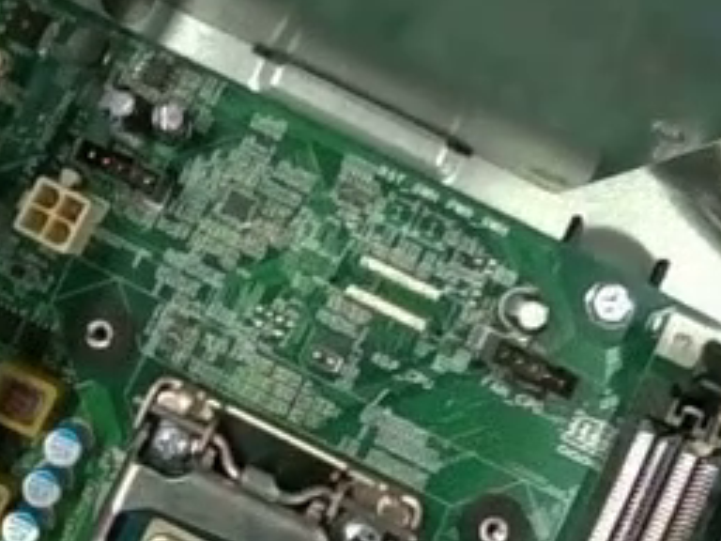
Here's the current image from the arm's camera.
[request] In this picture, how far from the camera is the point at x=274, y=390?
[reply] The depth is 19.6 cm.
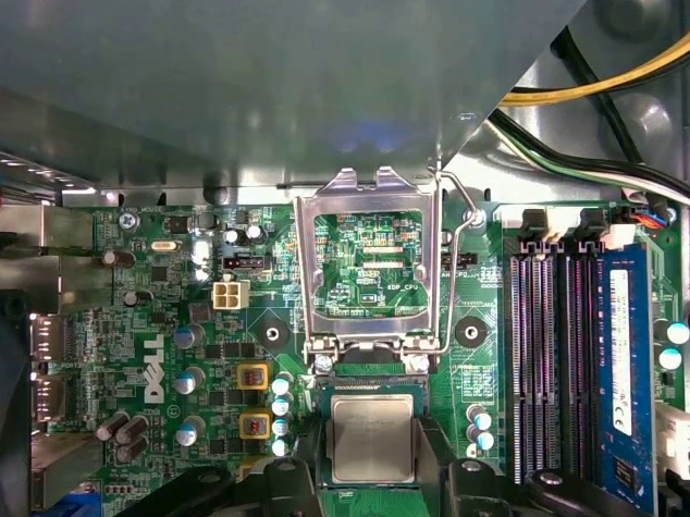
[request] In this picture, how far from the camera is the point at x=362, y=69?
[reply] The depth is 7.6 cm.
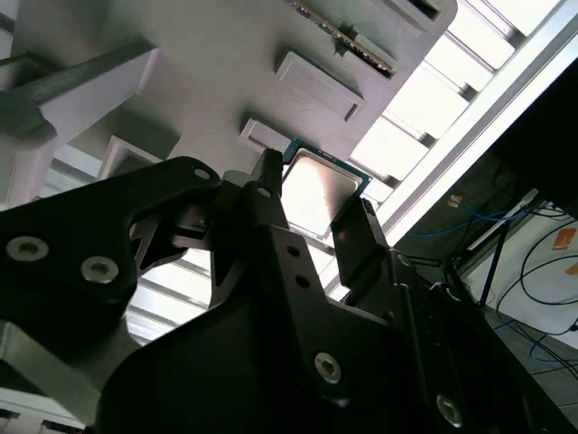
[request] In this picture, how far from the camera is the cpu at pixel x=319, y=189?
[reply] The depth is 14.9 cm.
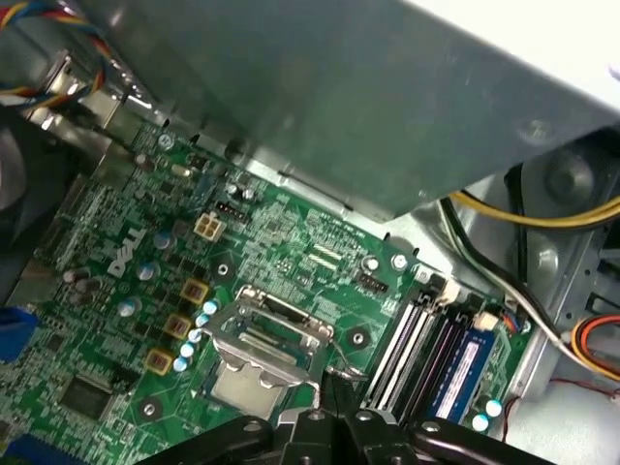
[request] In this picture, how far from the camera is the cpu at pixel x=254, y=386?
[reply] The depth is 18.1 cm.
